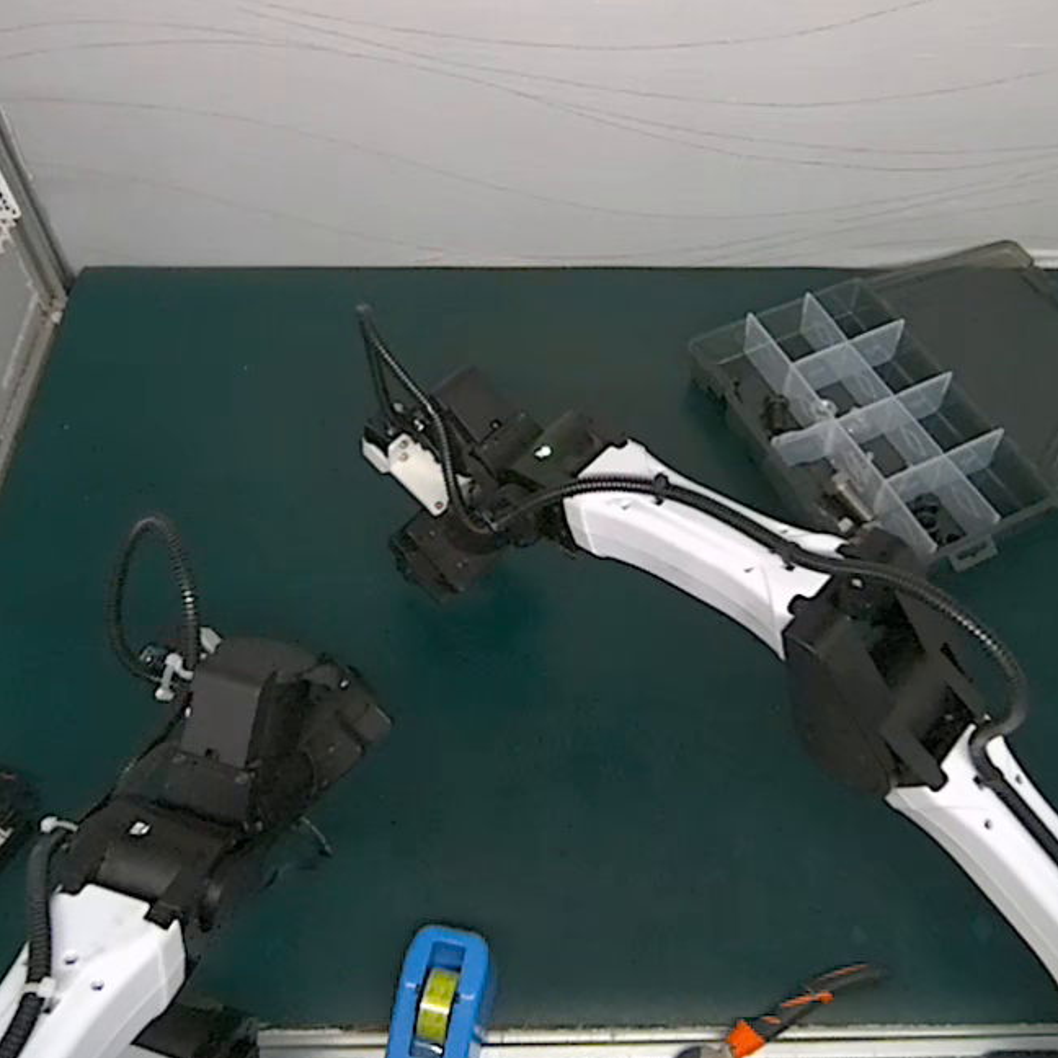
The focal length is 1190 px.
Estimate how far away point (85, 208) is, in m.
1.214
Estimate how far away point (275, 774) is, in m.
0.701
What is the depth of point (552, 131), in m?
1.132
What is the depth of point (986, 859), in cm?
65.7
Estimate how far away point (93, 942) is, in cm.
53.8
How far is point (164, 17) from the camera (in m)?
1.037
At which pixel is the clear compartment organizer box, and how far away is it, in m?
(960, 384), 1.108 m
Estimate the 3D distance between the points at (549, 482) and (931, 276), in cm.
63.4
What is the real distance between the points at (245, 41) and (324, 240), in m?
0.248
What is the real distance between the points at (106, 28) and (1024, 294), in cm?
92.0
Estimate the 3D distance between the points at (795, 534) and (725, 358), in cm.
48.8
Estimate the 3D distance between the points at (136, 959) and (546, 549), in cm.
32.7
